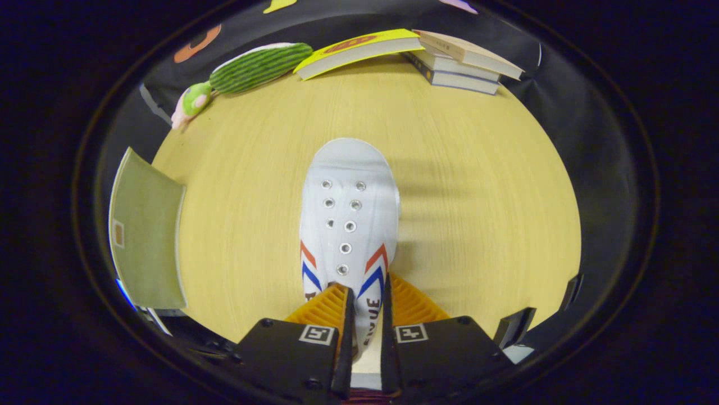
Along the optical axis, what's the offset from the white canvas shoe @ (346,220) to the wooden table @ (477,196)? Around 6.3cm, I think.
